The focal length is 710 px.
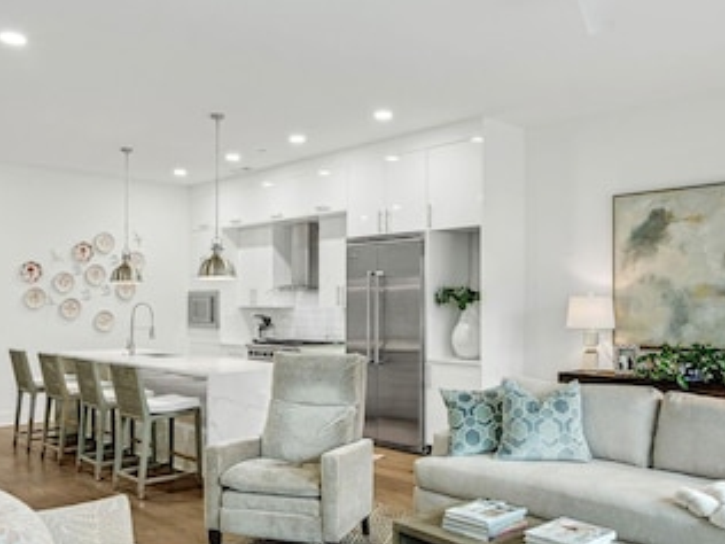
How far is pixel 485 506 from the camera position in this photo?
3.08 metres

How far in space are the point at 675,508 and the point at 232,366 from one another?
3.39m

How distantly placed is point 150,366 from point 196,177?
12.5ft

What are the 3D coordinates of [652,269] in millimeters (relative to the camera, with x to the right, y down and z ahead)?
(2229, -15, 5461)

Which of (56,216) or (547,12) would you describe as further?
(56,216)

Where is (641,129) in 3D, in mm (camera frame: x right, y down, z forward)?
(2206, -1123, 5643)

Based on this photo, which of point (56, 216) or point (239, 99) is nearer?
point (239, 99)

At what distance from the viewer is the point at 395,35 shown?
4.06m

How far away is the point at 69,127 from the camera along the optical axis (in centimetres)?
615

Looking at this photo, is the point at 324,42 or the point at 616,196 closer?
the point at 324,42

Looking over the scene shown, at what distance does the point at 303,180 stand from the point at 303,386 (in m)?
3.99

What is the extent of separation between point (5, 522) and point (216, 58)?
3185mm

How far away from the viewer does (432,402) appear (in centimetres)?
629

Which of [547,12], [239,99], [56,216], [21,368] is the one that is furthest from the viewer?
[56,216]

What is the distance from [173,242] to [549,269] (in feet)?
16.7

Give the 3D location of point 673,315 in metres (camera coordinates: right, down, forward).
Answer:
(2.33, 0.33, 5.32)

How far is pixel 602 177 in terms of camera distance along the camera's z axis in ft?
19.2

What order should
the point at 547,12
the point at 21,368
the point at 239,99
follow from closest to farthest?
the point at 547,12 < the point at 239,99 < the point at 21,368

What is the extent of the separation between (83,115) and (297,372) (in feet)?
10.5

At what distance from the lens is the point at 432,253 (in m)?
6.30

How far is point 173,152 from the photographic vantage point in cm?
719

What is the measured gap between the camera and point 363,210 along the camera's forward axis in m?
6.89

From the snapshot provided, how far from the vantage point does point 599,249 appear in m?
5.82
